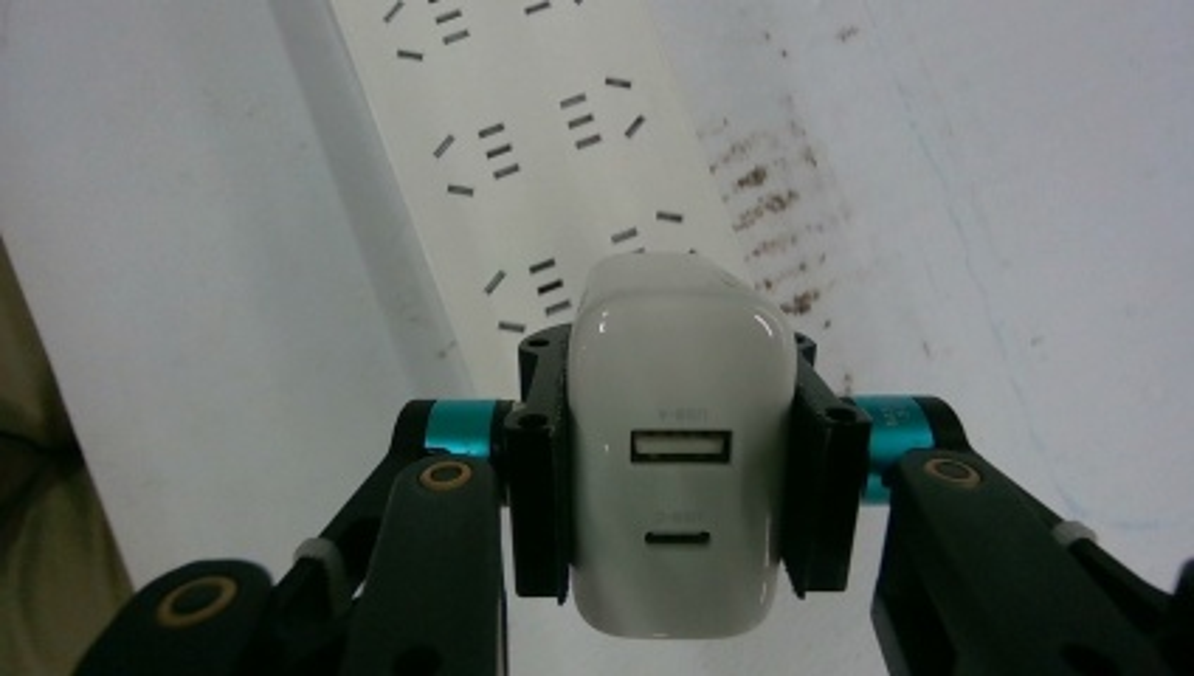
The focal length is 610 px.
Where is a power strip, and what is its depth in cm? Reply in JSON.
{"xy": [544, 156], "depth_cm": 17.6}
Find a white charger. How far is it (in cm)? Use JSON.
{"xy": [682, 347], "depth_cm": 8.0}
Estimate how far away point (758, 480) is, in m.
0.085
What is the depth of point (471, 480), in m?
0.070
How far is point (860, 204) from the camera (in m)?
0.208
